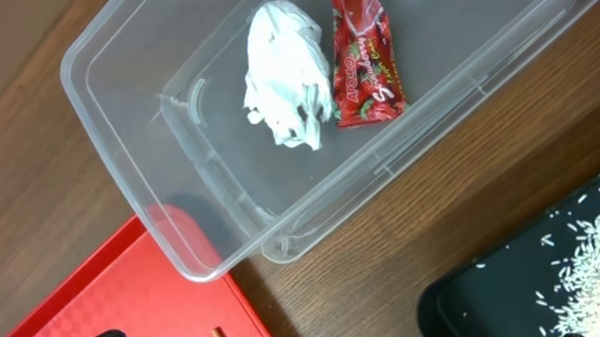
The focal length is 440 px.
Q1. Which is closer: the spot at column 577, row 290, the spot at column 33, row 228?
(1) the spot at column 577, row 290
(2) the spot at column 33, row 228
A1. (1)

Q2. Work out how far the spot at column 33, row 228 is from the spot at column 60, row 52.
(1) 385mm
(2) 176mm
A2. (2)

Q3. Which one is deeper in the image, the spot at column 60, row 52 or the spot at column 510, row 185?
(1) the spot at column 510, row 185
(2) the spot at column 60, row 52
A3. (2)

